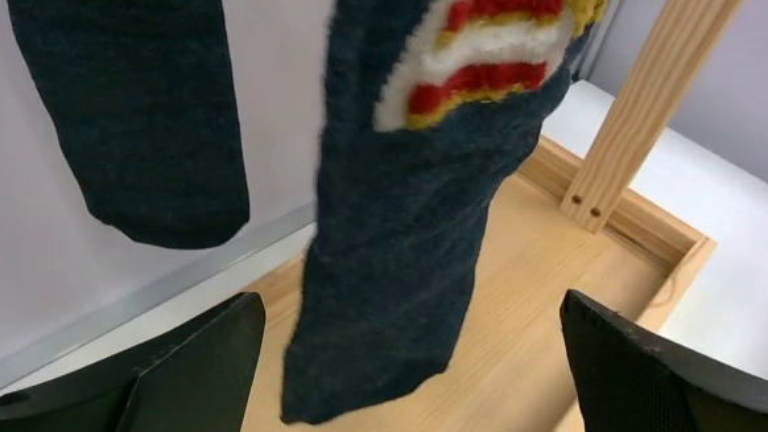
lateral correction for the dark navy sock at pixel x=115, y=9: Left
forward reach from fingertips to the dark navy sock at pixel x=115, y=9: 11 centimeters
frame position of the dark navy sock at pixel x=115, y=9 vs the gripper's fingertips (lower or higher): Higher
